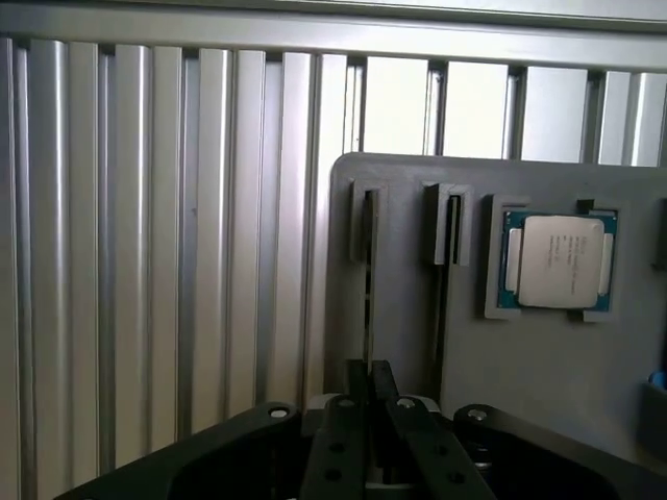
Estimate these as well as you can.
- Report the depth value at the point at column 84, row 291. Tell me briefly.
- The distance from the camera to the point at column 84, row 291 is 8.0 inches.
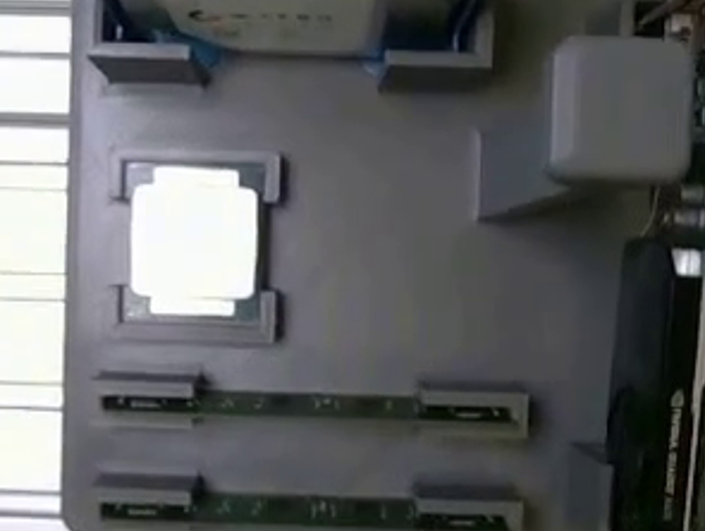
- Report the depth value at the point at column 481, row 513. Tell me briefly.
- The distance from the camera to the point at column 481, row 513 is 12.2 inches.
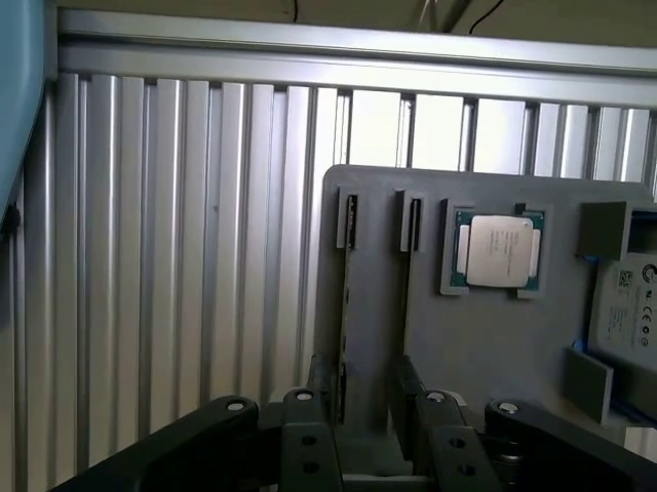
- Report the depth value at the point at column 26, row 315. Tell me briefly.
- The distance from the camera to the point at column 26, row 315 is 10.1 inches.
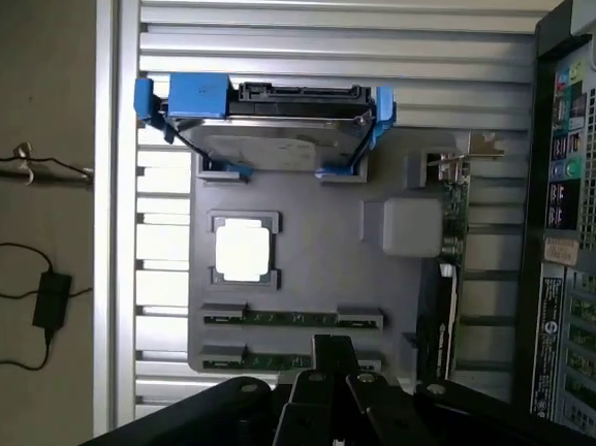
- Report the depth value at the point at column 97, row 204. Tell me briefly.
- The distance from the camera to the point at column 97, row 204 is 13.6 inches.
